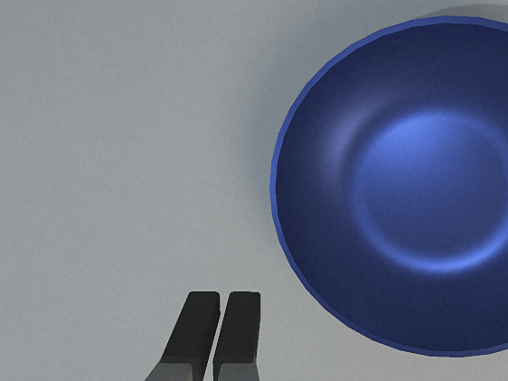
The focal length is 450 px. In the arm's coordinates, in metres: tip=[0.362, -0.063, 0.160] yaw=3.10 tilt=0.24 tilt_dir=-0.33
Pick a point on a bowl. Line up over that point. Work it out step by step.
Bowl: at (435, 186)
Where the gripper would land: (302, 208)
Gap right in the image ≈ 0.065 m
Gap up in the image ≈ 0.012 m
Image right, in the arm's axes = (cos(yaw), sin(yaw)) = (cos(3.10), sin(3.10)) = (-0.999, 0.042)
Image up, in the arm's axes = (-sin(yaw), cos(yaw)) = (-0.042, -0.999)
Move = gap right * image right + gap up * image up = 0.065 * (-0.999, 0.042) + 0.012 * (-0.042, -0.999) = (-0.065, -0.009) m
Goal = tip + move = (0.362, -0.063) + (-0.065, -0.009) = (0.297, -0.072) m
Length of the move = sqrt((-0.065)^2 + (-0.009)^2) = 0.066 m
Lined up already (within 0.02 m)? 0.066 >= 0.02, so no
